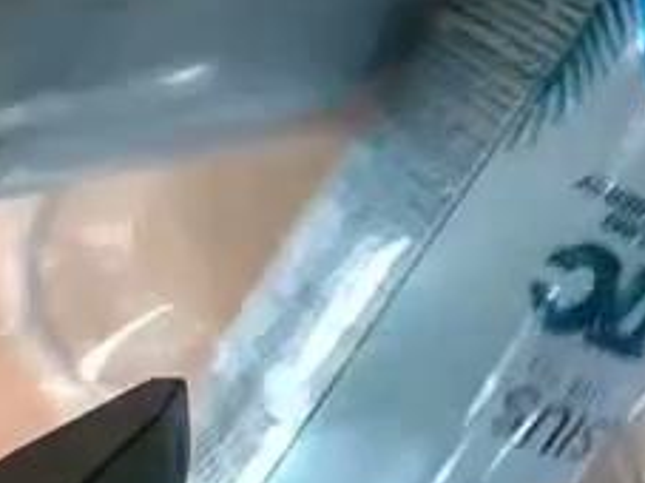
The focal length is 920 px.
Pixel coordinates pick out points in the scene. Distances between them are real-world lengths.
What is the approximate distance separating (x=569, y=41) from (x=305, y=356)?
52mm

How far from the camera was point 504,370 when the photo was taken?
0.377 feet

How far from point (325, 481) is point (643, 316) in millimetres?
46

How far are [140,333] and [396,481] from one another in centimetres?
8.5

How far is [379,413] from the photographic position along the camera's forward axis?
0.387 ft

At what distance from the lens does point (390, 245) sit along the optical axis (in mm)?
117

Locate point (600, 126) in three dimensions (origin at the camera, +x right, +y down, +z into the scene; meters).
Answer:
(0.033, -0.014, 0.108)

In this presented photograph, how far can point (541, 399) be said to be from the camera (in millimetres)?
117

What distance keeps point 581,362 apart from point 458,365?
16 mm

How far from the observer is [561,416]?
0.12 metres

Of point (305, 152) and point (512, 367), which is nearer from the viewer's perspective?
point (512, 367)

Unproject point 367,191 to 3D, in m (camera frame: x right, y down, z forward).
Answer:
(0.006, -0.006, 0.121)

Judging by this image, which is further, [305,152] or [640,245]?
[305,152]

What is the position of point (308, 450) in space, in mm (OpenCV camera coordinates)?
(-2, 28, 121)

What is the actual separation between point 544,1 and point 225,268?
9.2cm

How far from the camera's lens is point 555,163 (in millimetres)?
109

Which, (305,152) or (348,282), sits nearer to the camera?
(348,282)

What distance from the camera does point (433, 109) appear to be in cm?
11.8

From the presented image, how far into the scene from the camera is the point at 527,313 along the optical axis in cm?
11.3

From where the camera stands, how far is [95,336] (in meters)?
0.19
